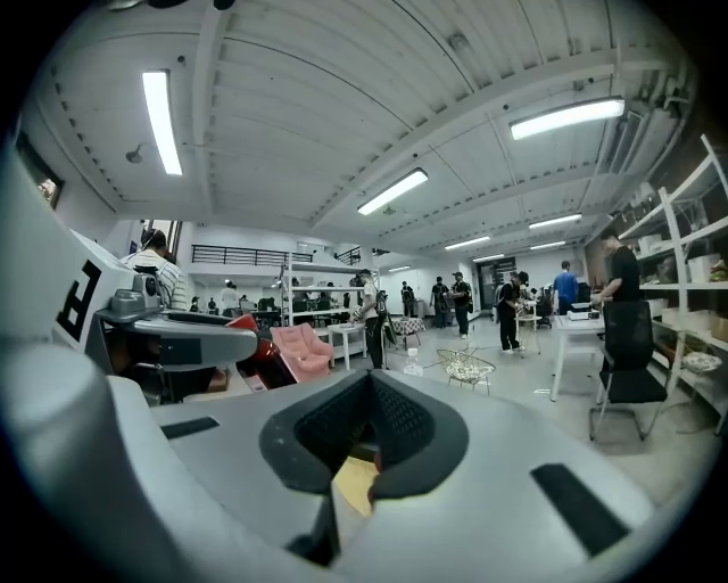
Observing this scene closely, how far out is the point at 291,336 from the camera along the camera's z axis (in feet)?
8.057

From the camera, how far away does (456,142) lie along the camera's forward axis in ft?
5.197

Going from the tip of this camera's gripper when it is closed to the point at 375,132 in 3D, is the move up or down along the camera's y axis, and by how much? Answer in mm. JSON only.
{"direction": "up", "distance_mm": 1768}

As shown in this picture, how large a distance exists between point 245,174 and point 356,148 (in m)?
1.630

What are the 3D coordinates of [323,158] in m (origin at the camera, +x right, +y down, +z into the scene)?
(-0.572, -1.664, 1.869)

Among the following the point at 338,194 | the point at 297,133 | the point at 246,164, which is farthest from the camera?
the point at 338,194

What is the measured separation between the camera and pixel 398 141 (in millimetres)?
1608

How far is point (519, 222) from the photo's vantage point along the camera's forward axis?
3516mm

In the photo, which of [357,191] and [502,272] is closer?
[357,191]

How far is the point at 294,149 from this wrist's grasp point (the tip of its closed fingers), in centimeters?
247.1

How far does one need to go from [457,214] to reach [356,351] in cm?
352.3

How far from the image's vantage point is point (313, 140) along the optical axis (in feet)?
5.100

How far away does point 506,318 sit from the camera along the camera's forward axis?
102.24 inches

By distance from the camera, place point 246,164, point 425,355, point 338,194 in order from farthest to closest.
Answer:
1. point 425,355
2. point 338,194
3. point 246,164

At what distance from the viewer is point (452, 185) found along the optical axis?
2.441 metres

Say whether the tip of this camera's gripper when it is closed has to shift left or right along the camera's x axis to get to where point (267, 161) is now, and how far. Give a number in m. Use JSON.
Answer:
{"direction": "left", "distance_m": 1.293}

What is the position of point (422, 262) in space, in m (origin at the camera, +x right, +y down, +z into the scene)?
(1.789, -0.850, 5.472)

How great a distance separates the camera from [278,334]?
226.5 cm

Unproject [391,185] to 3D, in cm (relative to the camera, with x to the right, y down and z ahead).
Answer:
(30.4, -132.7, 200.6)

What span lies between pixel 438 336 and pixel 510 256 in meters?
3.437

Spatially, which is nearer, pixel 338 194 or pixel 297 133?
pixel 297 133

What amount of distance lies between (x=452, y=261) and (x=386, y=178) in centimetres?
365.4

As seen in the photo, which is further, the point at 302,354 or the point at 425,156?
the point at 302,354

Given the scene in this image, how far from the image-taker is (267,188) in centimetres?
230.3

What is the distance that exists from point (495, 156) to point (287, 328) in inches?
153.69

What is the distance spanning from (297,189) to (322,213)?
0.718m

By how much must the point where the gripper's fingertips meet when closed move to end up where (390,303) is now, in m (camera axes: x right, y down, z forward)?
(0.764, 0.455, 5.599)
